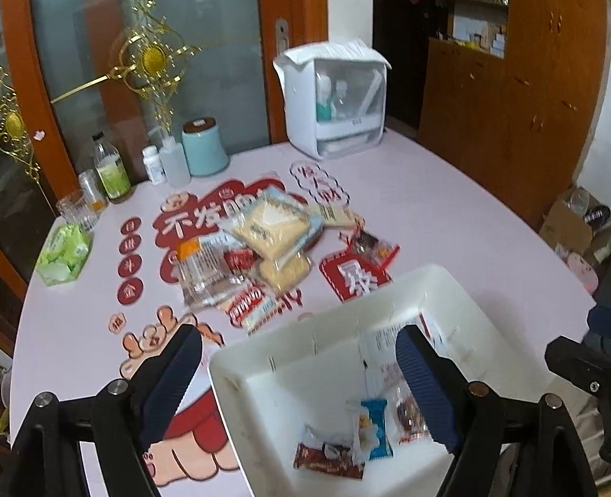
The image puts the white bin located at (329, 334) at a depth of 13.5 inches.
The distance from the green tissue pack located at (63, 253) to the white bin located at (329, 334) is 21.7 inches.
Between pixel (501, 104) and pixel (217, 401), the lens is nearest to pixel (217, 401).
In this image, the depth of the blue packet located at (377, 427) is roughly 11.1 inches.
The blue jar located at (204, 147) and the brown bar located at (330, 465) sit about 26.5 inches from each other.
Straight-line distance, the blue packet located at (377, 427) to the white storage box located at (335, 97): 26.6 inches.
Comparing the brown bar located at (330, 465) with pixel (331, 82), the nearer to the camera is the brown bar located at (330, 465).
